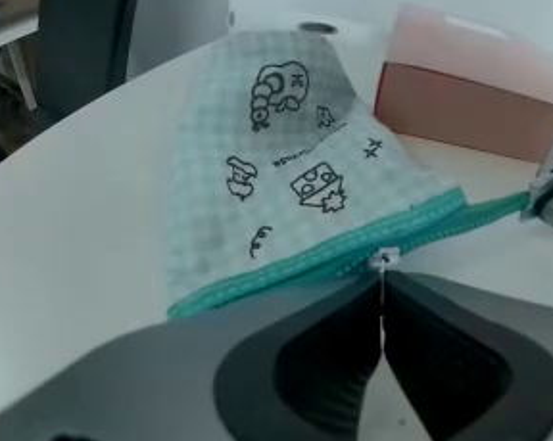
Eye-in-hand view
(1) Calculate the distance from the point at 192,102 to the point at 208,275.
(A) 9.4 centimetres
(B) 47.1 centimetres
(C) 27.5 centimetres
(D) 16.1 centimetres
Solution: (A)
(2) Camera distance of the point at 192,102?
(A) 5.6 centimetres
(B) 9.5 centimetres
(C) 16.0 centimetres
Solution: (C)
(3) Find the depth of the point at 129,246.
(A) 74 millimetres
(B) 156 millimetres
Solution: (B)
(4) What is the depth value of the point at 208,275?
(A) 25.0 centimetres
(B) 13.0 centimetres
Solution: (B)
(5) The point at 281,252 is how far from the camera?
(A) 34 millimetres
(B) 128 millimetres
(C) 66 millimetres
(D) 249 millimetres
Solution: (B)
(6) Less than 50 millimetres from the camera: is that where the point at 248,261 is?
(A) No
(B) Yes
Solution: (A)
